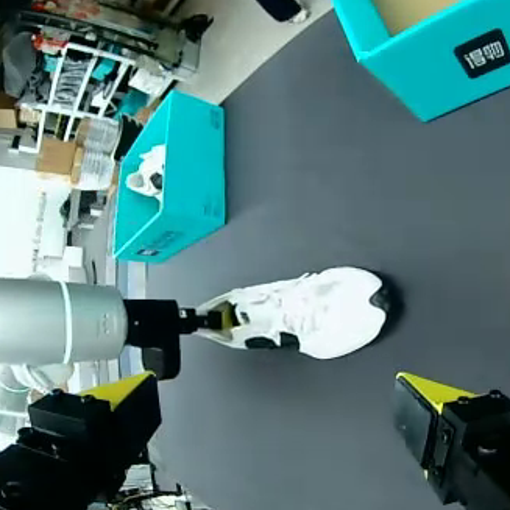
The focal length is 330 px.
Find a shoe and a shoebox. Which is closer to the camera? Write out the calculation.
Shoe: pixel (326, 312), depth ≈ 37.3 cm
Shoebox: pixel (153, 230), depth ≈ 63.2 cm
Compare the depths: 37.3 < 63.2
Closer: shoe
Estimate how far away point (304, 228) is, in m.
0.483
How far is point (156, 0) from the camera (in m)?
3.619
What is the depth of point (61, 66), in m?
2.413
